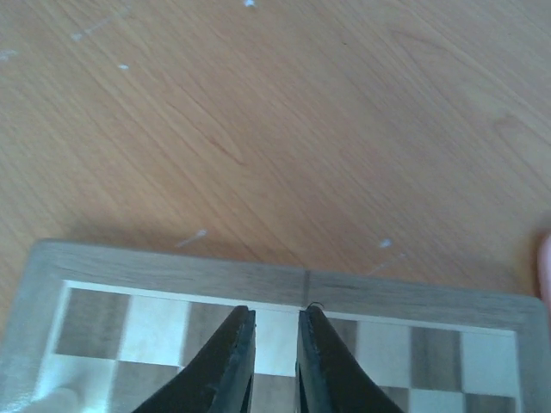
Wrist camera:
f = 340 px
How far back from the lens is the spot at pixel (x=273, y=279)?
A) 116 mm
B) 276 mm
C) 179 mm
C) 179 mm
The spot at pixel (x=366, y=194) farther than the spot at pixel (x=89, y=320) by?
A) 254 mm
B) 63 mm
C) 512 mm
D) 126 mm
B) 63 mm
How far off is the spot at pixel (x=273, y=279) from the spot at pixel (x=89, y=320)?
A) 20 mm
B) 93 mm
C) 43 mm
B) 93 mm
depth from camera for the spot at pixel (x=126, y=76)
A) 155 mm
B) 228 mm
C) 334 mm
B) 228 mm
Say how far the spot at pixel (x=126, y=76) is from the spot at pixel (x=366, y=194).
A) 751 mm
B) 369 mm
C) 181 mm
C) 181 mm
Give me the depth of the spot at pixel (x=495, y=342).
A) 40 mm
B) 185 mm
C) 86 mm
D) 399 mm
B) 185 mm
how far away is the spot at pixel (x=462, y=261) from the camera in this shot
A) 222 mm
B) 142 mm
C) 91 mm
A) 222 mm
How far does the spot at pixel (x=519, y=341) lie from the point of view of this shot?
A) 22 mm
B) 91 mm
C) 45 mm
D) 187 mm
D) 187 mm
